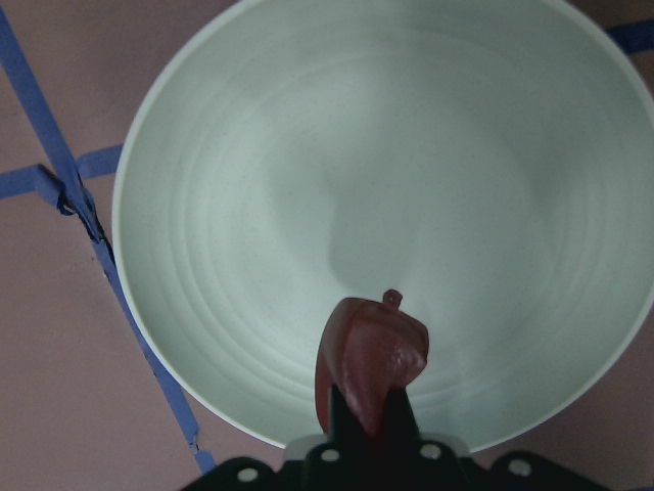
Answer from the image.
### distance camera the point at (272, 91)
Close to 16.4 centimetres.

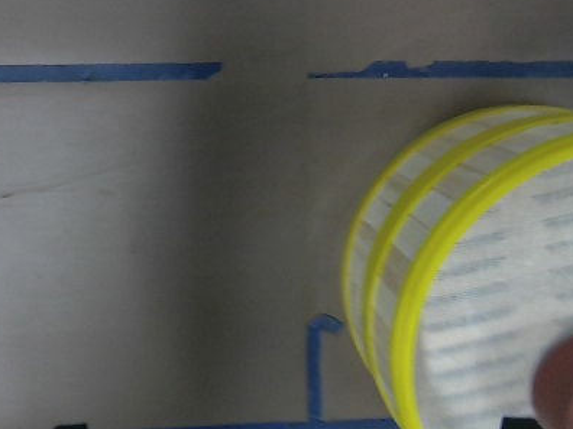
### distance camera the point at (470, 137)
Close to 37.2 centimetres.

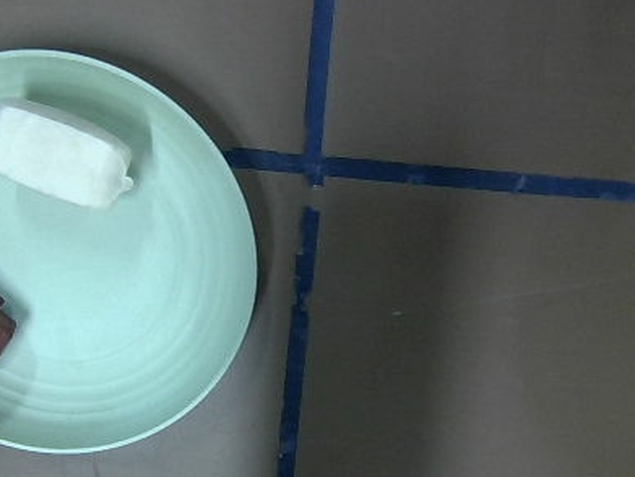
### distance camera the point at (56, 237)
Close to 37.9 centimetres.

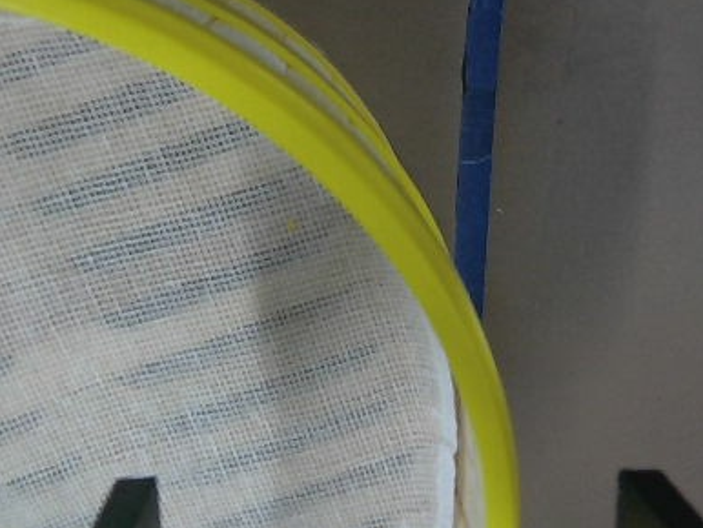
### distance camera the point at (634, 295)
Close to 27.5 centimetres.

